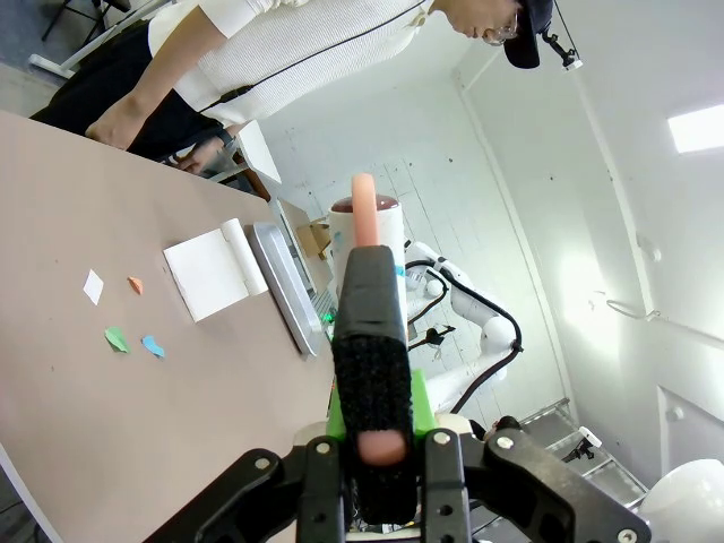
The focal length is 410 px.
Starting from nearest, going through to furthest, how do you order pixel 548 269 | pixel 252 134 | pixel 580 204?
1. pixel 252 134
2. pixel 580 204
3. pixel 548 269

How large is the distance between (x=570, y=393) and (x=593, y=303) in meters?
1.532

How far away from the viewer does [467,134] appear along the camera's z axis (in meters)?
3.832

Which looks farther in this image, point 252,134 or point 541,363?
point 541,363

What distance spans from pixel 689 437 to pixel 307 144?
4.192 m

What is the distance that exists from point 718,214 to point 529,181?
2.004 meters

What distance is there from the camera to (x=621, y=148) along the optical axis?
1.991m

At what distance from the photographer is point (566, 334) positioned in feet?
12.434

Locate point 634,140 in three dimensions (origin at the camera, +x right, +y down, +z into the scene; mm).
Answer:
(1486, -853, 1855)

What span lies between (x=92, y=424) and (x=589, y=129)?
9.137 ft

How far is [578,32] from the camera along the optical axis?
5.996ft

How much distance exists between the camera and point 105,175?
386mm

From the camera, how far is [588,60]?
6.182 ft

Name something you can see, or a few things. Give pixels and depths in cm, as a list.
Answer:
- scraps (119,337): 32.7 cm
- table (68,420): 22.4 cm

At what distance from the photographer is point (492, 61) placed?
2.946 metres

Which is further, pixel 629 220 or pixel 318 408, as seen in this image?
pixel 629 220

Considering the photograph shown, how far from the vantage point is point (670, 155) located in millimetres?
1624

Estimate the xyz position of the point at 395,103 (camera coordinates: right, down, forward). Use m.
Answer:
(0.257, -1.896, 3.798)
